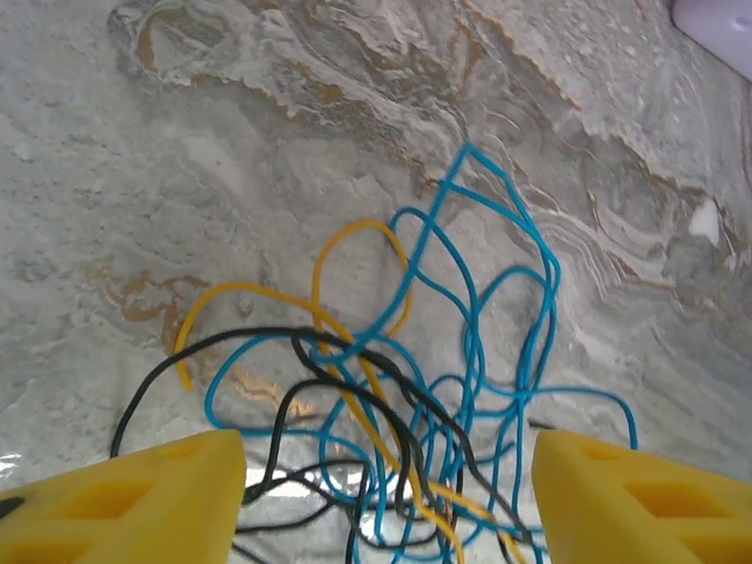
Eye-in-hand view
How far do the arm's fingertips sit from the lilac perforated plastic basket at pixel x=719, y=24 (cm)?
19.1 cm
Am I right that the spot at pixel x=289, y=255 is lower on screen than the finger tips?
no
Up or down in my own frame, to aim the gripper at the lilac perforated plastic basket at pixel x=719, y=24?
up
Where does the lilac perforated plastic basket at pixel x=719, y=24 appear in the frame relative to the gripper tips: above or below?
above
